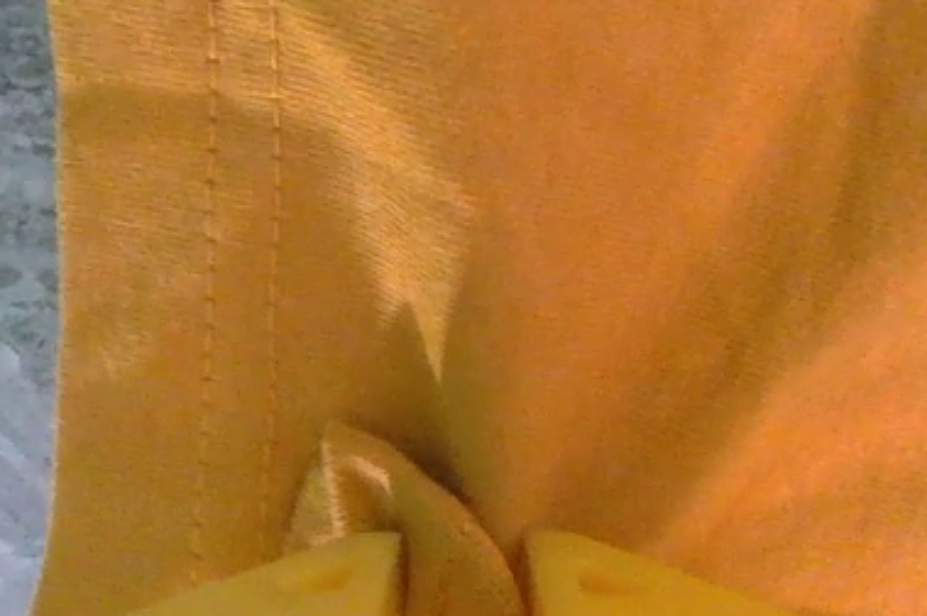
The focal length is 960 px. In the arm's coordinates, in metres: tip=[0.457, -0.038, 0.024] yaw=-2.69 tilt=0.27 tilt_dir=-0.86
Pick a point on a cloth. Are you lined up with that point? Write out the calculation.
Cloth: pixel (639, 74)
Going straight down, the gripper lands at: (460, 584)
Offset right in the picture ≈ 0.016 m
Offset up in the picture ≈ 0.049 m
Picture right, in the arm's axes = (cos(yaw), sin(yaw)) = (cos(-2.69), sin(-2.69)) = (-0.900, -0.436)
Picture up, in the arm's axes = (-sin(yaw), cos(yaw)) = (0.436, -0.900)
Move = offset right × picture right + offset up × picture up = 0.016 × (-0.900, -0.436) + 0.049 × (0.436, -0.900) = (0.007, -0.051) m
Target = tip + move = (0.457, -0.038) + (0.007, -0.051) = (0.464, -0.089) m
Length of the move = √(0.007² + (-0.051)²) = 0.051 m
Lined up (within 0.02 m)? 0.051 ≥ 0.02, so no
